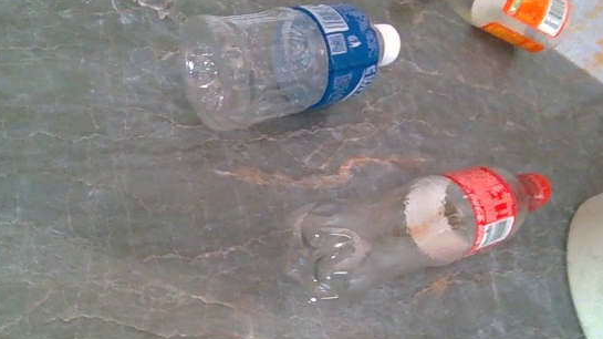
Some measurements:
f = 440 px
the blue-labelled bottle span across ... 2.4 inches
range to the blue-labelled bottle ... 9.6 inches
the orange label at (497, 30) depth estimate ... 17.5 inches
